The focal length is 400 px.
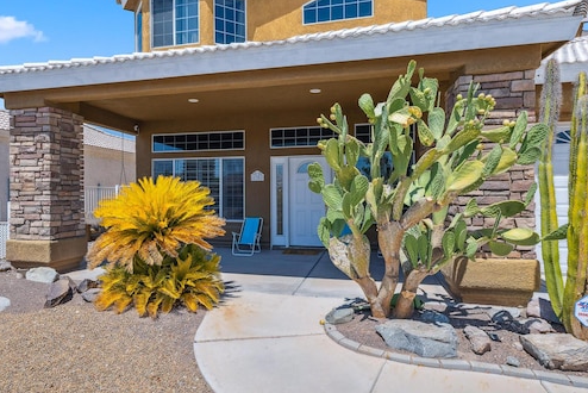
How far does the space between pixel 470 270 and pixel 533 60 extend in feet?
8.47

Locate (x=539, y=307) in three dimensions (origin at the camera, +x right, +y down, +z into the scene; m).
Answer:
(2.61, 1.18, 4.40)

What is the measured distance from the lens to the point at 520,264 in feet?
15.6

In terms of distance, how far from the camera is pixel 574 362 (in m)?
3.31

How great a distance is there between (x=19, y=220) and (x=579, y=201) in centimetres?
771

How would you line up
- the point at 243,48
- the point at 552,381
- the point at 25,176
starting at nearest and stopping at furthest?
the point at 552,381
the point at 243,48
the point at 25,176

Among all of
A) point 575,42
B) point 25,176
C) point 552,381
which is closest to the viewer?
point 552,381

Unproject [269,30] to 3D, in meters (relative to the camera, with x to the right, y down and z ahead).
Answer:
(-0.63, -4.23, 10.03)

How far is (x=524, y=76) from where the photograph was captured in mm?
4822

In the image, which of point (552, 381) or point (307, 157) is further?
point (307, 157)

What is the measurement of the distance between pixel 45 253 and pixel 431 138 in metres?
6.07

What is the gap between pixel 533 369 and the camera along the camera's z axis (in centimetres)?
334

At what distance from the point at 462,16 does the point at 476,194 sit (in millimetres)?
2144

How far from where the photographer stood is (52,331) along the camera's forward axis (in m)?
4.07

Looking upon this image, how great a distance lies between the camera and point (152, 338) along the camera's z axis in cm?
392

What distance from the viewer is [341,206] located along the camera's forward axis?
391 centimetres

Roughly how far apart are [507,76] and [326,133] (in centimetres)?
439

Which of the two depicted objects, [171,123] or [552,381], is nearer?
[552,381]

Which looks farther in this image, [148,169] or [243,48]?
[148,169]

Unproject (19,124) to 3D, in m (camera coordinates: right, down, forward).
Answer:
(-4.67, -1.22, 6.49)

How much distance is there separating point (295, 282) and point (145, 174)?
5.85m

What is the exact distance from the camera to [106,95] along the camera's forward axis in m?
6.37

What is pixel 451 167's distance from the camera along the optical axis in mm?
4038
